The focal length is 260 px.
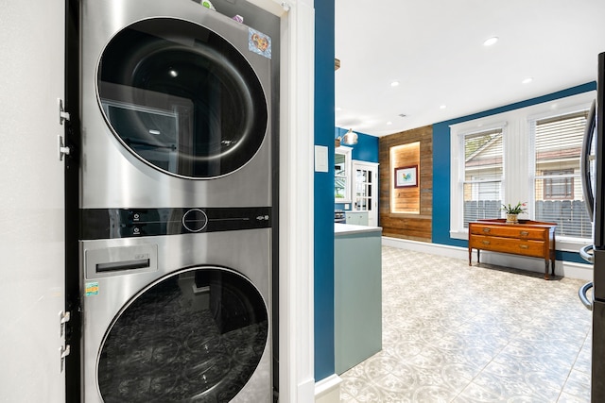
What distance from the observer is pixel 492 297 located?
116 inches

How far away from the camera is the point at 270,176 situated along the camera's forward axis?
1.03m

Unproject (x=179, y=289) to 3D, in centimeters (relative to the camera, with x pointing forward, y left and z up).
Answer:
(81, 39, -28)

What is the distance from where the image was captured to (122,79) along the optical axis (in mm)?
714

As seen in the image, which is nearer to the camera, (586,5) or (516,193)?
(586,5)

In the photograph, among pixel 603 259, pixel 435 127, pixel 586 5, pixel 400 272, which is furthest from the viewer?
pixel 435 127

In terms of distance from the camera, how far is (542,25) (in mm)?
2426

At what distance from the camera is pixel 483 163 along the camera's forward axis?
15.8 feet

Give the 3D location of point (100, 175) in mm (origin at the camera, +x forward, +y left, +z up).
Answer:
(695, 549, 72)

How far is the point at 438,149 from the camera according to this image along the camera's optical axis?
5.45 metres

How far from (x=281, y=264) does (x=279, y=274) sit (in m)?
0.05

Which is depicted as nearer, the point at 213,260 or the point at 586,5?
the point at 213,260

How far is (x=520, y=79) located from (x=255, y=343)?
4633mm

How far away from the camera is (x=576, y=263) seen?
12.1 ft

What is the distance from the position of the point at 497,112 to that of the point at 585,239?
2.37 m

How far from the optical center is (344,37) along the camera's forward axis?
2678mm

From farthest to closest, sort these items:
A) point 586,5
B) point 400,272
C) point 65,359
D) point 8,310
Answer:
point 400,272 → point 586,5 → point 65,359 → point 8,310

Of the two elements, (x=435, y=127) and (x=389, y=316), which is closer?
(x=389, y=316)

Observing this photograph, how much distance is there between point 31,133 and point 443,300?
3357 mm

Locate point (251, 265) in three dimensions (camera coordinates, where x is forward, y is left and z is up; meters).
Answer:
(0.96, 0.19, -0.24)

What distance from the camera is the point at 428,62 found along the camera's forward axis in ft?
10.3

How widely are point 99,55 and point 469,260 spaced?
5.37m

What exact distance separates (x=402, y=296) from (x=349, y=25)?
2931 millimetres
